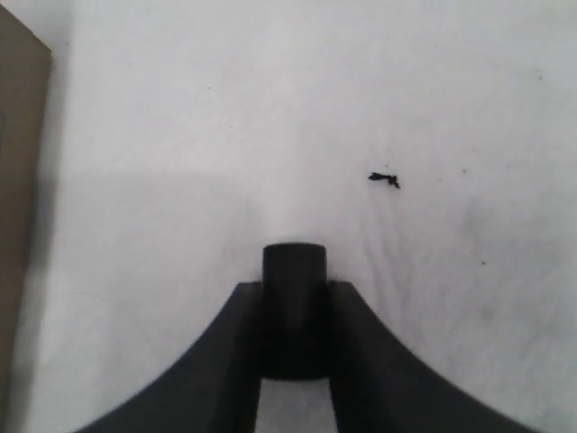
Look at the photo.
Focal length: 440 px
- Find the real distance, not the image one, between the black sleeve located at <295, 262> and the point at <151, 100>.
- 7.0 cm
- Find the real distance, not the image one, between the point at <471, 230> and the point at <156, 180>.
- 8.8 cm
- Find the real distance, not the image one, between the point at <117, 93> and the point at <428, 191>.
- 9.9 cm
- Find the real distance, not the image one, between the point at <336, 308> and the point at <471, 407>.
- 3.9 cm
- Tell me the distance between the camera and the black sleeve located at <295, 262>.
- 10.8 cm
